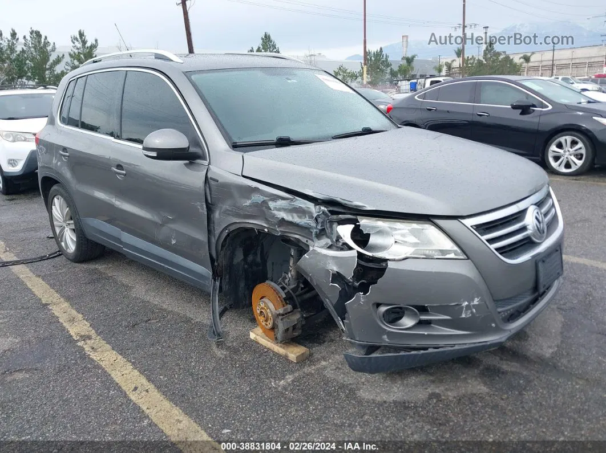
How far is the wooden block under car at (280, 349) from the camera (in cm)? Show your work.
Edges: (249, 332), (308, 357)
True span: about 37.9 cm
Span in pixels = sqrt((308 - 249)^2 + (357 - 332)^2) = 64 px
Focal length: about 530 px
Depth = focal length * true span / span in pixels = 530 * 37.9 / 64 = 313.9 cm
